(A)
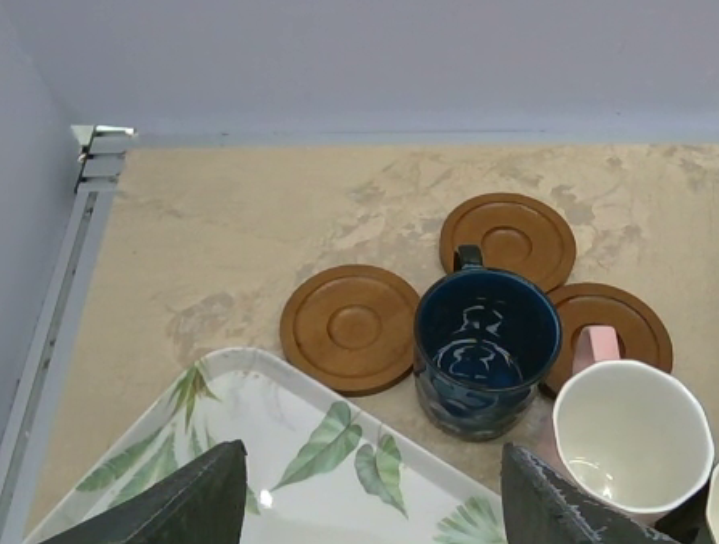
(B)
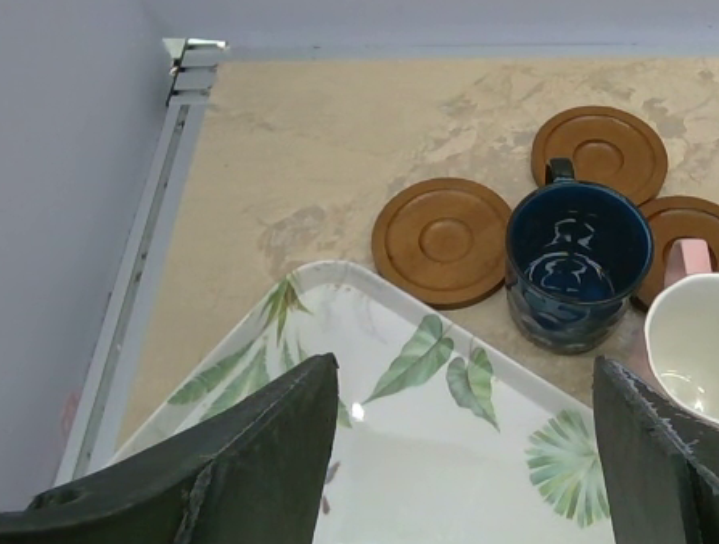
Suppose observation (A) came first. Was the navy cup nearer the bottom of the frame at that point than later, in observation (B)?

yes

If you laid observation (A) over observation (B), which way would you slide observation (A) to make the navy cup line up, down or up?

up

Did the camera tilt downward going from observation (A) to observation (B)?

yes

